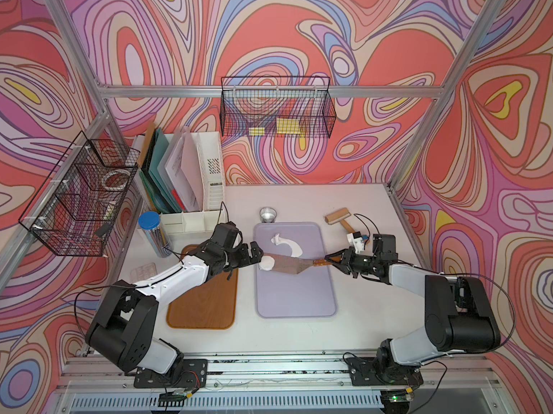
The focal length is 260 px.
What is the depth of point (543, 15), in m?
0.610
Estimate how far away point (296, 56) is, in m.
0.858
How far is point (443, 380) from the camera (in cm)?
69.6
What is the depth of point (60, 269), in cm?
76.6
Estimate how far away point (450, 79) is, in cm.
86.7
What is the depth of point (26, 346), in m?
0.641
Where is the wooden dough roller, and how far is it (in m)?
(338, 216), 1.097 m
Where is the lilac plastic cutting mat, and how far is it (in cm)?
(307, 294), 89.4 cm
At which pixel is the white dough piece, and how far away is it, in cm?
(296, 251), 100.0 cm
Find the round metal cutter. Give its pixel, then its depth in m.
(267, 214), 1.114 m
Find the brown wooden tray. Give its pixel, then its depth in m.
(213, 305), 0.879 m
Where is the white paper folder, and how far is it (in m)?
(182, 168), 0.859 m
